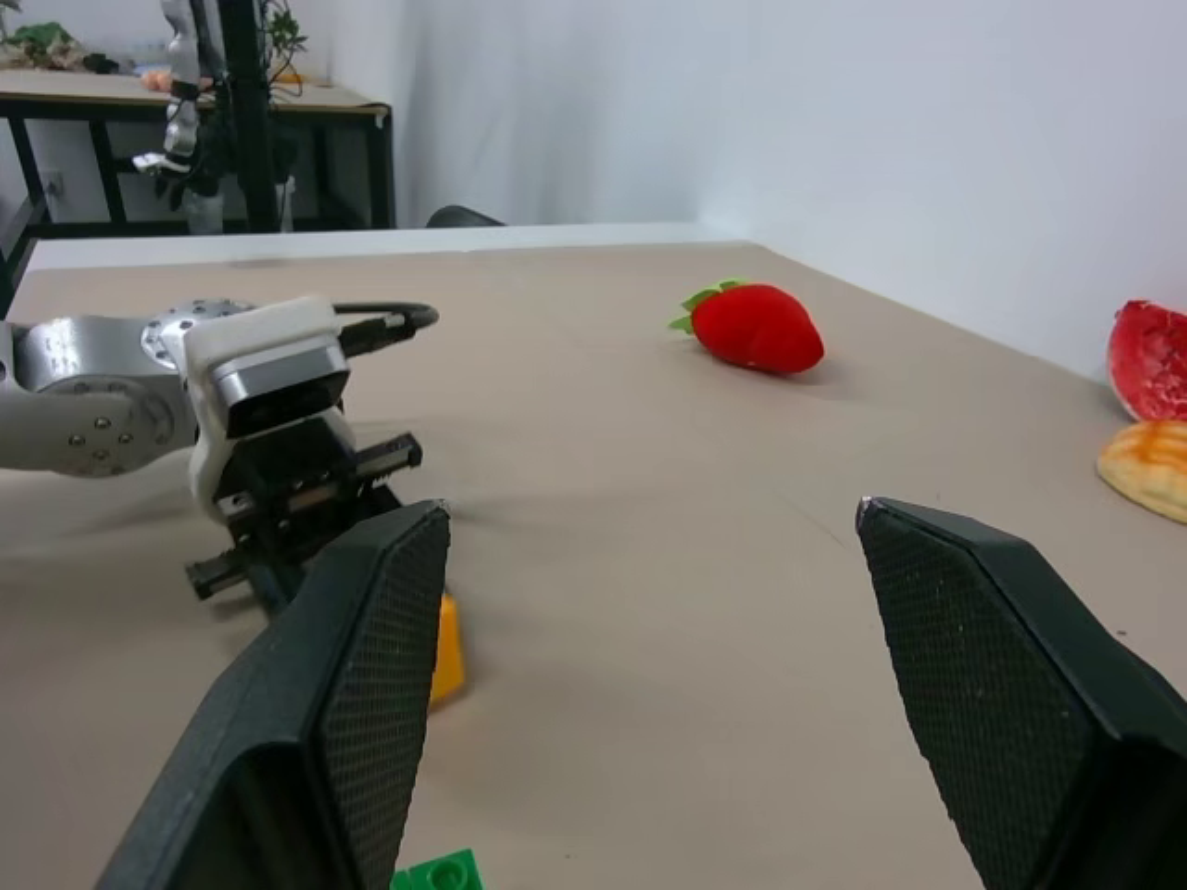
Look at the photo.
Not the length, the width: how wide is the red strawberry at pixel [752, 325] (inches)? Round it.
Around 2 inches across.
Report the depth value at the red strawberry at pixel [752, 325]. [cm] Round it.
Estimated at 51 centimeters.
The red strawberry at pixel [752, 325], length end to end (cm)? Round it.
close to 9 centimeters
